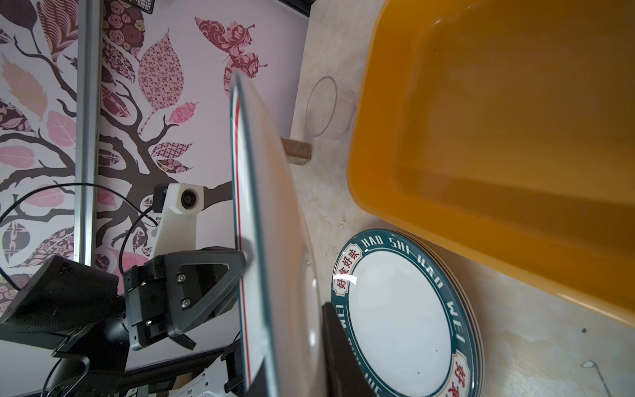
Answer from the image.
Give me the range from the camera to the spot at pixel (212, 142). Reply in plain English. It's 601 millimeters away.
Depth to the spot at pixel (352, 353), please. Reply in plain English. It's about 66 millimeters away.
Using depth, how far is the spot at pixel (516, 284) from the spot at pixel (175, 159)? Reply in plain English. About 658 millimeters, straight-line.
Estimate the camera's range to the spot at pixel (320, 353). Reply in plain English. 69 millimeters.
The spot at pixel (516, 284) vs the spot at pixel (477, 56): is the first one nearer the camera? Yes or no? yes
